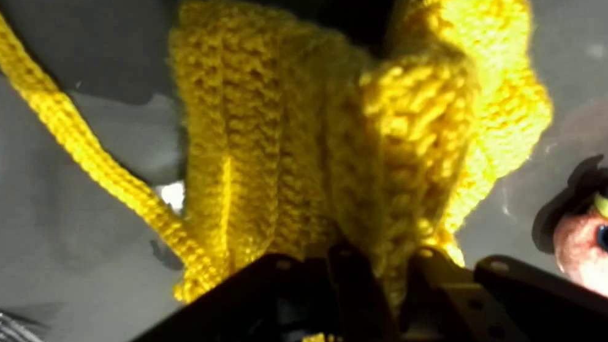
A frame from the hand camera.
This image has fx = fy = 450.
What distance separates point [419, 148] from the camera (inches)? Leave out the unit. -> 5.0
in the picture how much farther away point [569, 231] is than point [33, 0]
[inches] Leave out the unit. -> 5.9
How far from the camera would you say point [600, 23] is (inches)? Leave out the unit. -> 9.6
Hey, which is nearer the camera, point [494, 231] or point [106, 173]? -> point [106, 173]
